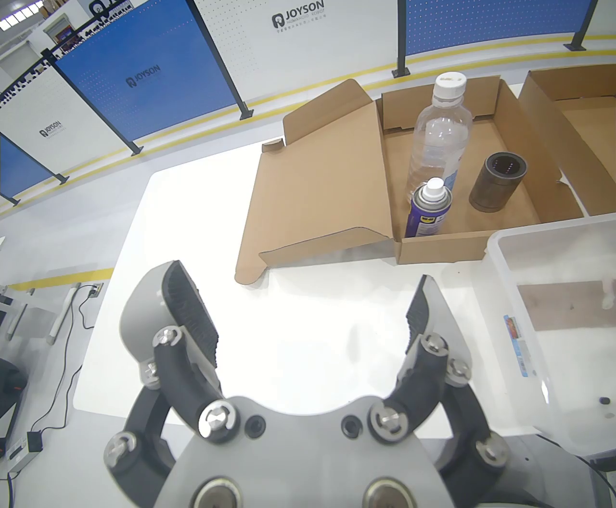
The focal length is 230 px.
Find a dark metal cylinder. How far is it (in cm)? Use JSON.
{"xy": [503, 170], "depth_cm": 29.9}
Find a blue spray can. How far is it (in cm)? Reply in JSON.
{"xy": [430, 201], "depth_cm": 26.0}
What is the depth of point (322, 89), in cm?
209.1
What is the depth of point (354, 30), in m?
1.695
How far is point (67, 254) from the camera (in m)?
2.066
